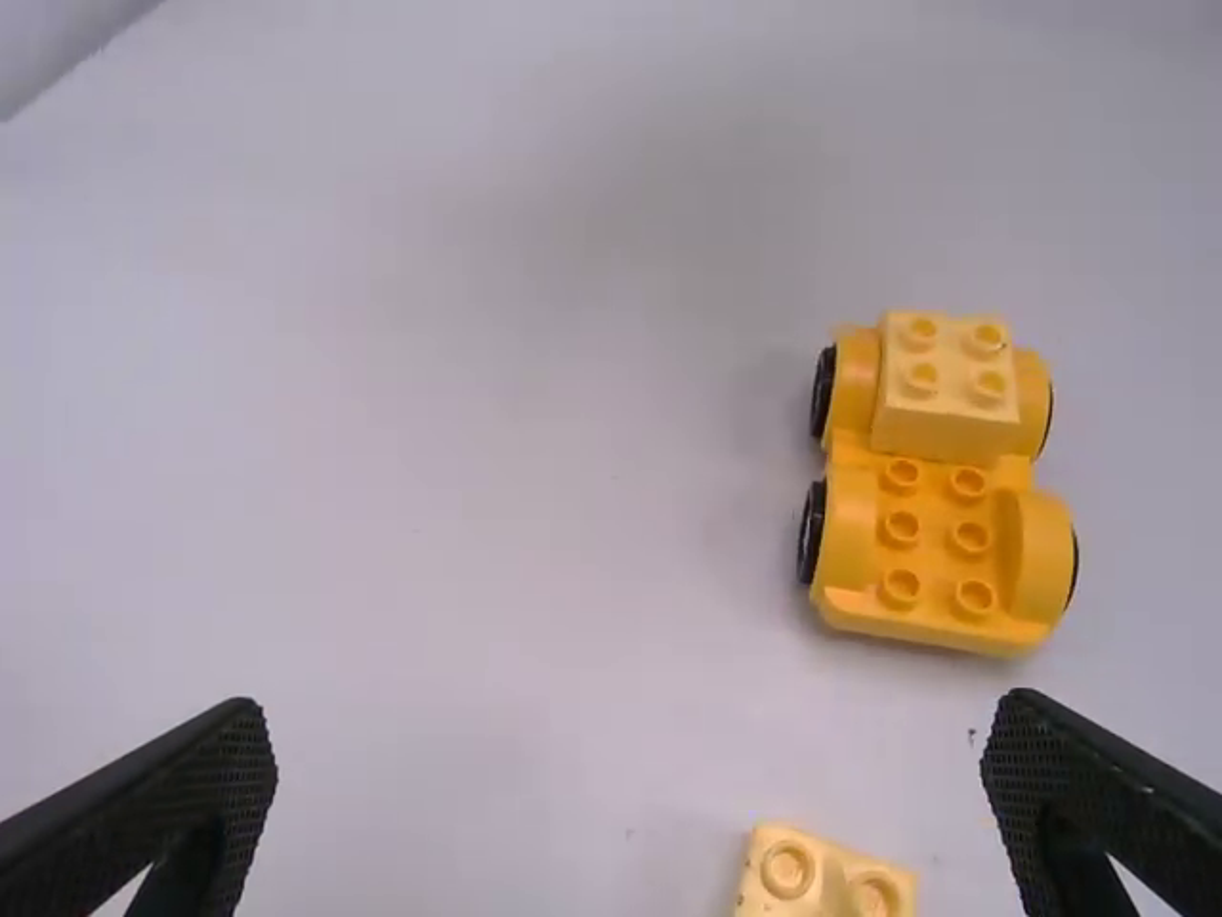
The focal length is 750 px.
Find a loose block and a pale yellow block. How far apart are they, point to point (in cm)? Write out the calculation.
Loose block: pixel (821, 881), depth ≈ 14.0 cm
Pale yellow block: pixel (946, 392), depth ≈ 18.3 cm
Offset in the image plane ≈ 10.5 cm
Depth offset = 18.3 - 14.0 = 4.3 cm
Straight-line distance = sqrt(offset in the image plane^2 + depth offset^2) = sqrt(10.5^2 + 4.3^2) = 11.3 cm
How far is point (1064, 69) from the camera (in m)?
0.342
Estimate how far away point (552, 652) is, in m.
0.190
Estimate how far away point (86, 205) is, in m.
0.317
